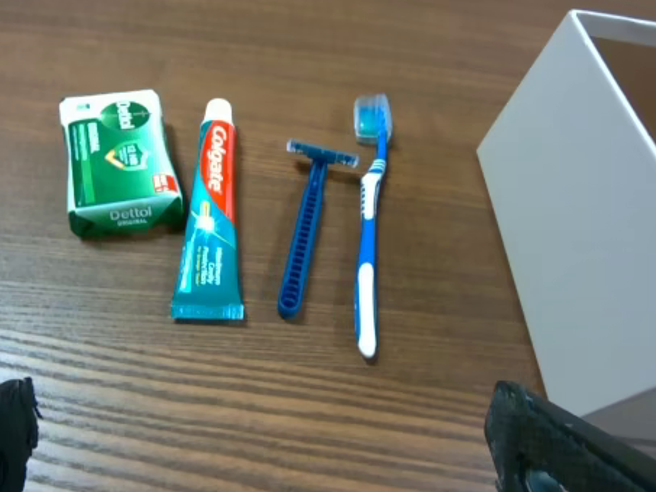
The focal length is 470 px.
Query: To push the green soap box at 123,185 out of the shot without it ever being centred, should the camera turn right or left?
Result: right
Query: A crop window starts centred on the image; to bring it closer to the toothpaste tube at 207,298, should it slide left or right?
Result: left
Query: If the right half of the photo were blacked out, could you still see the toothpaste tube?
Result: yes
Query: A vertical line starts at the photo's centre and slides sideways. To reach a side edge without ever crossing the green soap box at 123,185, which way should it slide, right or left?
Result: right
